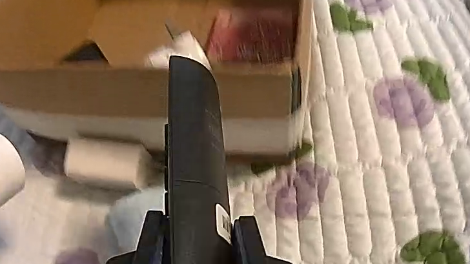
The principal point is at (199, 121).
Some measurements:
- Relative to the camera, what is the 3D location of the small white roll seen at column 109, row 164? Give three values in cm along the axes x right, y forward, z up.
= (-5.8, 24.8, -2.7)
